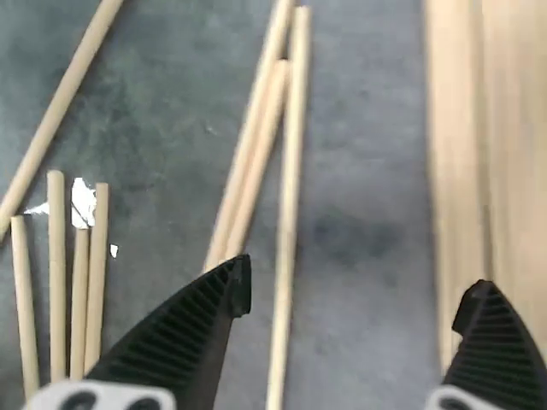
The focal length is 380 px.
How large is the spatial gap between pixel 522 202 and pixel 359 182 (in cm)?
6.4

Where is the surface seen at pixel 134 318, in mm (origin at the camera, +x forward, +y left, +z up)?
(165, 63, -48)

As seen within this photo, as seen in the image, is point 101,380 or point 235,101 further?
point 235,101

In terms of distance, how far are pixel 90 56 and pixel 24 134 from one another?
42 millimetres

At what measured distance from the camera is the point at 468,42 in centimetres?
14.8

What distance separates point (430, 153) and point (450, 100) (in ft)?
0.07

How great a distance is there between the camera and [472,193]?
0.15 m

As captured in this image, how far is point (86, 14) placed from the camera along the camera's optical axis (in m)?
0.15

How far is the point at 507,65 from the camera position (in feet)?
0.49

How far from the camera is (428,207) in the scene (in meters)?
0.16

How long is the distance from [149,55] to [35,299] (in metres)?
0.11

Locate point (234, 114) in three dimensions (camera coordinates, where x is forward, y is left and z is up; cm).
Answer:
(15.4, 1.9, 3.6)

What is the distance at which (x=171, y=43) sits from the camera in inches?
5.96

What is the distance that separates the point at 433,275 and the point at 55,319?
16.0 cm

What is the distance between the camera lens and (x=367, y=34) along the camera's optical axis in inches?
5.92

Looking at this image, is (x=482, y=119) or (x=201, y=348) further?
(x=482, y=119)

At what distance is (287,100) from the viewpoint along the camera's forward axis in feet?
0.51

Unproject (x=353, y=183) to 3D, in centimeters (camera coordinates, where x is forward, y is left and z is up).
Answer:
(15.7, -2.9, 0.9)

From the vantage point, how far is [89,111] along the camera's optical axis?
0.507 ft

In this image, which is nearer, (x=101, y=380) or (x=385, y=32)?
(x=101, y=380)

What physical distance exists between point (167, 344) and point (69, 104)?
0.11 meters
